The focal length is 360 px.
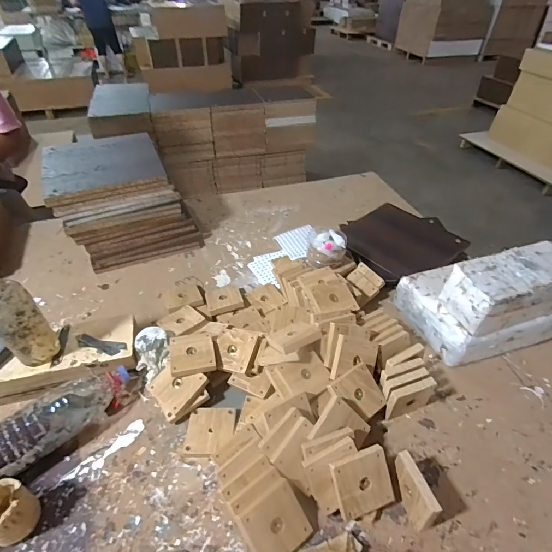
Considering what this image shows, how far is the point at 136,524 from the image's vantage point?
52.8 cm

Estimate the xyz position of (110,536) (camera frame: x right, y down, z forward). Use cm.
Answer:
(-24.2, 38.0, 51.7)

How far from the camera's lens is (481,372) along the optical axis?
73.3cm

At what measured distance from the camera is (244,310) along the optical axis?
81.8cm

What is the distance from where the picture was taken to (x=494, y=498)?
561 millimetres

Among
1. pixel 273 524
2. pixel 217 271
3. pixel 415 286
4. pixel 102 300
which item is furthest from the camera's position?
pixel 217 271

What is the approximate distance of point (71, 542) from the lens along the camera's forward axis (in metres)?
0.510

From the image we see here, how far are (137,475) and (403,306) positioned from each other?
0.620 metres

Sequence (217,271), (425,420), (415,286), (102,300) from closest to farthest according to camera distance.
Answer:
(425,420), (415,286), (102,300), (217,271)

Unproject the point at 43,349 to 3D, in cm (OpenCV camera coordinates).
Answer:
(-42.0, 13.3, 64.1)

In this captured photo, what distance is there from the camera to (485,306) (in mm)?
625

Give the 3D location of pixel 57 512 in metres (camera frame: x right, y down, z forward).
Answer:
(-0.333, 0.361, 0.541)

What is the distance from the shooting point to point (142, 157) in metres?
0.981

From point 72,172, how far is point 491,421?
1092 mm

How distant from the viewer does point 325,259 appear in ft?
2.814

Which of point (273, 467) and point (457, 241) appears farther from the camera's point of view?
point (457, 241)

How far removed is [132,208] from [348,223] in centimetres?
61.7

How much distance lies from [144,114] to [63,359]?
146.2 centimetres

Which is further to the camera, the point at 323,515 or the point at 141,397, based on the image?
the point at 141,397

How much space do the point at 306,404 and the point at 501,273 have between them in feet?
1.420

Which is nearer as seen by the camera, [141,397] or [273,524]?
[273,524]

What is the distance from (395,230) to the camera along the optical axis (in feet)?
3.438

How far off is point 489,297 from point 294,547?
0.501 metres
